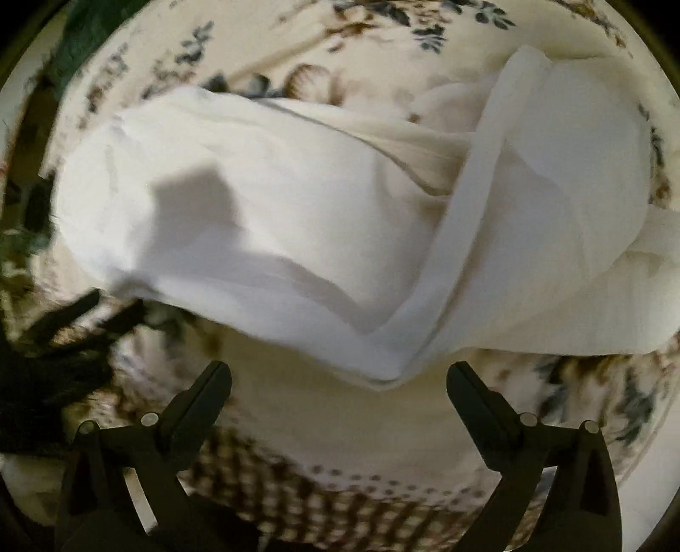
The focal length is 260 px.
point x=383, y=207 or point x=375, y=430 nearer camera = point x=383, y=207
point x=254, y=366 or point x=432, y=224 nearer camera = point x=432, y=224
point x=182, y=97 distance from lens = 0.110 metres
